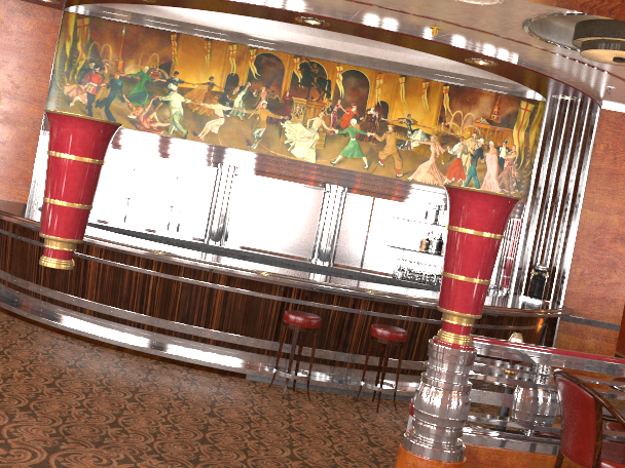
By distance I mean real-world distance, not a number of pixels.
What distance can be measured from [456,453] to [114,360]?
15.4 ft

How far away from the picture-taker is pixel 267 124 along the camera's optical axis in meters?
11.6

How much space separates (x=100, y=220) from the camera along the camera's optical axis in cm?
1177

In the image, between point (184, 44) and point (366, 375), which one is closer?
point (366, 375)

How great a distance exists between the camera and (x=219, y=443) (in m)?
6.46

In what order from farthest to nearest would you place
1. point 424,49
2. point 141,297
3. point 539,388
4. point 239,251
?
1. point 239,251
2. point 424,49
3. point 141,297
4. point 539,388

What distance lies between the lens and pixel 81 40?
11.4m

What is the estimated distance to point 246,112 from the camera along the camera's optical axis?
11.6 metres

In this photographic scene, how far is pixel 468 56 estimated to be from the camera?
945cm

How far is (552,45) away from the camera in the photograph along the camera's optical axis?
844 cm

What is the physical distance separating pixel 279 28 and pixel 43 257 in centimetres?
747

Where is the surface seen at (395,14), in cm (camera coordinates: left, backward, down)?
(-76, -833, -202)

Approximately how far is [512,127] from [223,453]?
6.91 m

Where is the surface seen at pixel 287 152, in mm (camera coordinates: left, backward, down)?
(323, -11613, -1046)

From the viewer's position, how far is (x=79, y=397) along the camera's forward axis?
694cm

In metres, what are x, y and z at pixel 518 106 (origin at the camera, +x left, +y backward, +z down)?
(-2.64, -11.69, -1.64)

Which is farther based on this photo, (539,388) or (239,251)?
(239,251)

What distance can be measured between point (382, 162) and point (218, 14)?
2.79 metres

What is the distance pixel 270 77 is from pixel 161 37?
148 centimetres

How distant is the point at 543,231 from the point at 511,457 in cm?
706

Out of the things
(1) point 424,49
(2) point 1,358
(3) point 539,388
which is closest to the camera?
(3) point 539,388

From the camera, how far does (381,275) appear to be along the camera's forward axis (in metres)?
11.6

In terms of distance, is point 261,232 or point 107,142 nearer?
point 107,142
